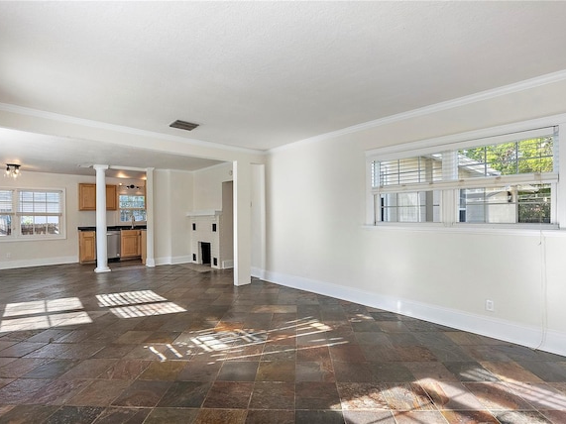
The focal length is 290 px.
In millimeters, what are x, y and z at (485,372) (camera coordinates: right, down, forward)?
(1608, 1278, 2321)

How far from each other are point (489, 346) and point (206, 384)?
2608 mm

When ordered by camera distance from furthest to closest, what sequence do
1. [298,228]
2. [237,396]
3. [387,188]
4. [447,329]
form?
[298,228]
[387,188]
[447,329]
[237,396]

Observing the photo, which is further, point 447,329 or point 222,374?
point 447,329

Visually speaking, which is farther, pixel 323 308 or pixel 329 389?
pixel 323 308

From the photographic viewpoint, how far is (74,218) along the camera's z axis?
8.42 m

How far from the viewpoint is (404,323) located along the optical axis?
3.40m

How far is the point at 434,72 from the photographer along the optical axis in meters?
2.59

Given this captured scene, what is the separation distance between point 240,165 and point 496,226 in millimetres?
3905

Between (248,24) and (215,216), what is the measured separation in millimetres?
5624

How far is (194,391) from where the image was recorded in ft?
7.03

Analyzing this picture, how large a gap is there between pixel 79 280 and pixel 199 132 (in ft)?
13.9

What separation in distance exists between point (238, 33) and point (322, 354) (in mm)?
2685

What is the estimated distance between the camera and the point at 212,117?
3720mm

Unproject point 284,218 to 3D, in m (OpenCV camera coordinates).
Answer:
(0.04, 0.12, 5.38)

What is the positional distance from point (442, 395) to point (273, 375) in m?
1.23

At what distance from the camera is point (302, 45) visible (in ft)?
7.04

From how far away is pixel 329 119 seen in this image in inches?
152

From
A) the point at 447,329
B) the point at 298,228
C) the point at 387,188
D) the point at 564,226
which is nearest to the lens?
the point at 564,226

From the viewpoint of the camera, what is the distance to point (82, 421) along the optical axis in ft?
6.07

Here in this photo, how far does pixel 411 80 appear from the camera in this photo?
2.74 meters

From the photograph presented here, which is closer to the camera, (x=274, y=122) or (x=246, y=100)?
(x=246, y=100)

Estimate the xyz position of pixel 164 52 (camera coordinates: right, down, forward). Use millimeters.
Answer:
(-892, -1203, 2224)
